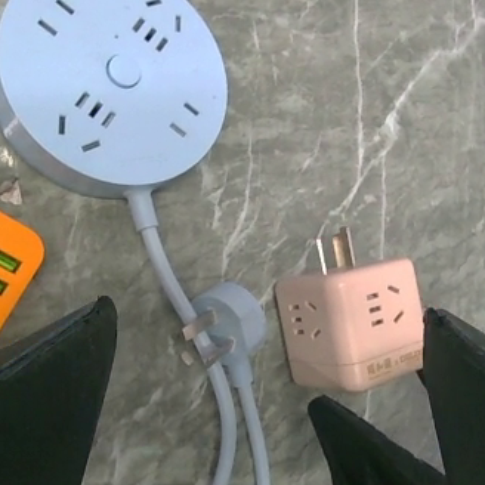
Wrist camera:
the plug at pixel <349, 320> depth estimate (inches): 10.7
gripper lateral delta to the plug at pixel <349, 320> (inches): 1.3 right
